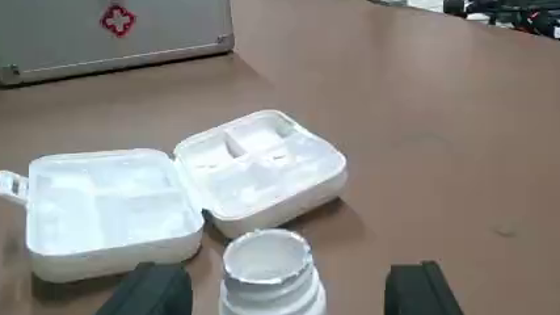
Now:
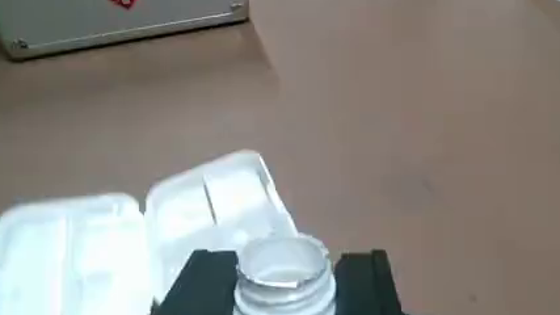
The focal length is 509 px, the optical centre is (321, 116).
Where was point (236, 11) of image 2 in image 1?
[222, 42]
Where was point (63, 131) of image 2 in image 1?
[68, 129]
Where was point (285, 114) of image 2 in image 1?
[286, 104]
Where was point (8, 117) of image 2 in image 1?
[7, 123]
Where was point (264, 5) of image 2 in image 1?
[244, 44]
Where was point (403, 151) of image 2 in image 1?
[403, 118]
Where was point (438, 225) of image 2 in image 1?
[451, 156]
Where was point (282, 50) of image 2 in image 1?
[271, 68]
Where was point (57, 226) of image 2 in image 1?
[89, 170]
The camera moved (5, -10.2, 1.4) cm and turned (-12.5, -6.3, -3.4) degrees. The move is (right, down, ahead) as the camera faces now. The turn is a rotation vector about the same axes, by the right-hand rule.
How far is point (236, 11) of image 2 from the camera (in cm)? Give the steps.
Same point in image 1: (222, 42)
Lens distortion: small
Without the rotation = (222, 42) rotated by (12.5, 6.3, 3.4) degrees = (283, -79)
Parallax in y = -79 - 11 = -90 px
Pixels from centre = -79 - 116 = -195 px
Depth = (focal length · move down - pixels from centre · move ahead) / parallax = (509 · (-10.2) - (-195) · 1.4) / (-90) = (-5191.8 - (-273)) / (-90) = -4918.8 / (-90) = 54.7 cm
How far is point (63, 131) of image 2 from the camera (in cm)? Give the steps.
Same point in image 1: (68, 129)
Lens distortion: small
Without the rotation = (68, 129) rotated by (12.5, 6.3, 3.4) degrees = (133, 6)
Parallax in y = 6 - 131 = -125 px
Pixels from centre = 6 - 116 = -110 px
Depth = (focal length · move down - pixels from centre · move ahead) / parallax = (509 · (-10.2) - (-110) · 1.4) / (-125) = (-5191.8 - (-154)) / (-125) = -5037.8 / (-125) = 40.3 cm
